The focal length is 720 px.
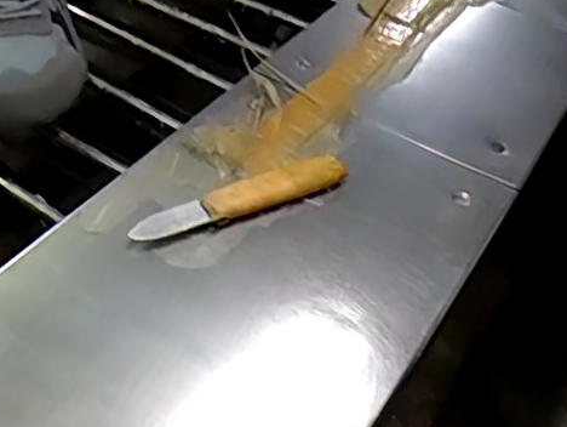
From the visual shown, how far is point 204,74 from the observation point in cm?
65.5

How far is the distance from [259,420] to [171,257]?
125 mm

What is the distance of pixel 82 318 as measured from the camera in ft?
1.363

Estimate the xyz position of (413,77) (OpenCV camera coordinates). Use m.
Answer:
(0.117, -0.123, 0.653)

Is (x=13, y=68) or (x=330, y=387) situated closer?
(x=330, y=387)

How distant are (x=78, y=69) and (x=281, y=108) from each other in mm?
171

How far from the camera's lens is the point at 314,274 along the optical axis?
1.502 feet

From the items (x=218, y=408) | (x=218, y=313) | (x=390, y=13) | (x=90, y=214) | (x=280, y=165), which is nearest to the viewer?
(x=218, y=408)

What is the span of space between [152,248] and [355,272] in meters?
0.132

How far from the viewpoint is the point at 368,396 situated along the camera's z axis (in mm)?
402

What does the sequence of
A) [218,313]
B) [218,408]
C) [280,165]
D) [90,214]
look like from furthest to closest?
1. [280,165]
2. [90,214]
3. [218,313]
4. [218,408]

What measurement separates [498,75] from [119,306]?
1.387 ft

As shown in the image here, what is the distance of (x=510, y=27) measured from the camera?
2.262ft

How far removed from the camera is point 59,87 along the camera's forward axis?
21.78 inches

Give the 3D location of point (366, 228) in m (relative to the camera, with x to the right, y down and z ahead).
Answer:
(0.056, 0.010, 0.496)

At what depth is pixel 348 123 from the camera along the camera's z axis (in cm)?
56.7

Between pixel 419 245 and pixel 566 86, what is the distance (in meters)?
0.274

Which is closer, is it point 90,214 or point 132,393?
point 132,393

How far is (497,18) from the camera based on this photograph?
69.5 cm

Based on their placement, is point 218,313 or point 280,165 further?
point 280,165

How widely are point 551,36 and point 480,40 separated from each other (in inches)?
2.50

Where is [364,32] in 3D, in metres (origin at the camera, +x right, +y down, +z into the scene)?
(0.074, -0.167, 0.666)

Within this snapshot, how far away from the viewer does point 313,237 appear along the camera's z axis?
0.484 metres
